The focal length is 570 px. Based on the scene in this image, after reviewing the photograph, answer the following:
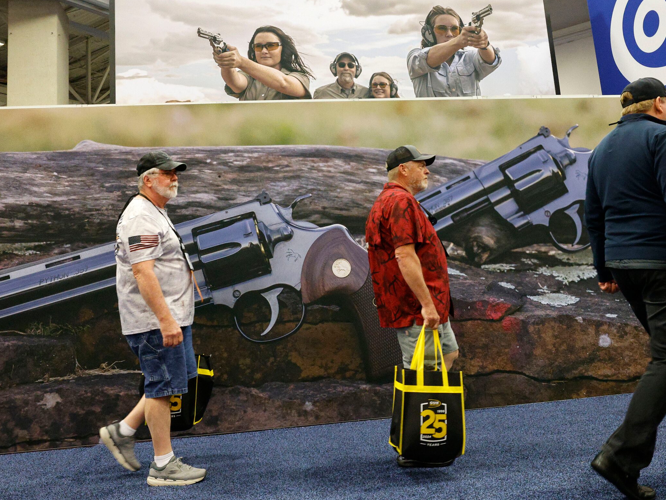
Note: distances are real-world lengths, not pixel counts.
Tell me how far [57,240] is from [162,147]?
0.71 m

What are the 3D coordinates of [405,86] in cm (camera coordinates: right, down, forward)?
(66, -148, 514)

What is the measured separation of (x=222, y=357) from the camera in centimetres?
295

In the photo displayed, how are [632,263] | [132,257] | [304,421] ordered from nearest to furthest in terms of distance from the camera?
[632,263] → [132,257] → [304,421]

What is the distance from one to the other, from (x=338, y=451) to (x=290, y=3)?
429 cm

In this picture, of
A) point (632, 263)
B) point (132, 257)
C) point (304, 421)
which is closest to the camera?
point (632, 263)

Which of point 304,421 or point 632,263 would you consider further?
point 304,421

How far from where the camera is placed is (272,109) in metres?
3.18

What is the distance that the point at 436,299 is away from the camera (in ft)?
6.90

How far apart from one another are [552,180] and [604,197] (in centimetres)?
164

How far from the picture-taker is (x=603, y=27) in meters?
3.96

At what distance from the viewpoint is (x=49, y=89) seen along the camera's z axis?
272 inches

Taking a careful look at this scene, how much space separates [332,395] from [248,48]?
137 inches

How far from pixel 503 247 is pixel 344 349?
41.6 inches

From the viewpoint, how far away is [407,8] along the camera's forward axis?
17.6 feet

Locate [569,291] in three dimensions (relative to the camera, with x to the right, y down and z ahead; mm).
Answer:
(1322, 230, 3119)

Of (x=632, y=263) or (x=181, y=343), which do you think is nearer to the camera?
(x=632, y=263)

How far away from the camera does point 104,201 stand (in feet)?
9.92

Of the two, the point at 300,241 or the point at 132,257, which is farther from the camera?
the point at 300,241

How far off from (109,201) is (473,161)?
6.53ft

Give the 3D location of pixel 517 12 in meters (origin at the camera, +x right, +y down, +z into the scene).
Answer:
(1.73, -2.22, 5.25)

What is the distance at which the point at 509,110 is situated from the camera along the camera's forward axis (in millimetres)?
3274

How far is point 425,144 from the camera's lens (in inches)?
126
